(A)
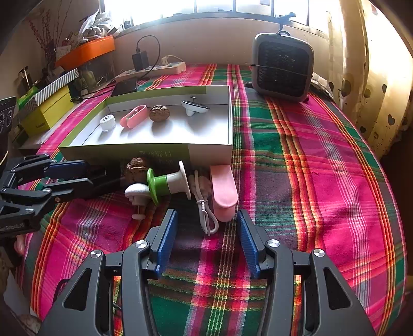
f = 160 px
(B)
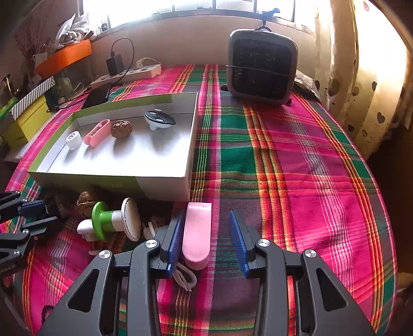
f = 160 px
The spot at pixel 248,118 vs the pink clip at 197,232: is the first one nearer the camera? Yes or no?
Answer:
no
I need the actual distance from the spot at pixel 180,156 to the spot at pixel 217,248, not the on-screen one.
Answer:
10.1 centimetres
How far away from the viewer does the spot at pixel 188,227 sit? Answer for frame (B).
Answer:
10.0 centimetres
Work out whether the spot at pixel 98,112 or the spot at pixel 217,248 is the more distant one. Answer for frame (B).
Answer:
the spot at pixel 98,112
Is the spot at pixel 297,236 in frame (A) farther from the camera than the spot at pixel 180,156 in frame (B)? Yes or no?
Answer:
no
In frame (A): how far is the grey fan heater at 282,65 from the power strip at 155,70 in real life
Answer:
37.3 centimetres
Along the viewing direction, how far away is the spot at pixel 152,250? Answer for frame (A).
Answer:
7.3 centimetres
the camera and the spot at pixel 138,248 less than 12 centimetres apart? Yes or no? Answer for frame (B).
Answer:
yes
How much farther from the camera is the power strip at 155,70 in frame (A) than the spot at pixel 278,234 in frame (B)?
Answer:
28.4 centimetres
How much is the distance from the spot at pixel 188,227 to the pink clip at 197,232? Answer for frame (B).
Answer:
0.7 centimetres
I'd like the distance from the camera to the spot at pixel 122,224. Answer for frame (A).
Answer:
12.5 centimetres
